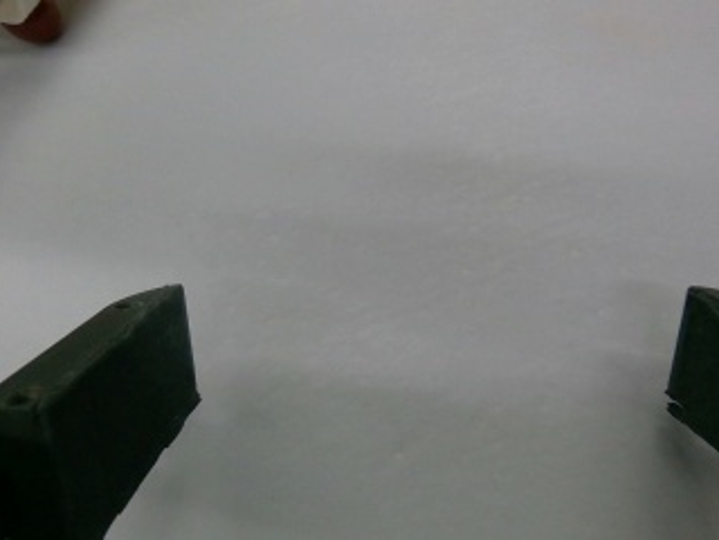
1. Camera distance of point <448, 457> in centimeters? No need to be exact. Don't use digits.
Ten centimetres.
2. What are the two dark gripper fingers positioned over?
They are over a pale, whitish surface.
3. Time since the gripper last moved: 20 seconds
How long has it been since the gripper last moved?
20 seconds
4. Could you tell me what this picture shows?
It is a close view of a mostly bare, pale grey-white surface, with two dark gripper fingers reaching in from the sides and part of a reddish-brown object in a corner.
5. From this vantage point, how far off is point <338, 320> in centimeters? No need to be exact. Don't use digits.
Twelve centimetres.
6. Which is nearer to us in this shot, point <497, 95> or the point at <34, 21>?
Point <497, 95>.
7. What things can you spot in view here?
Two dark gripper fingers, a pale surface, and part of a reddish-brown and cream object.
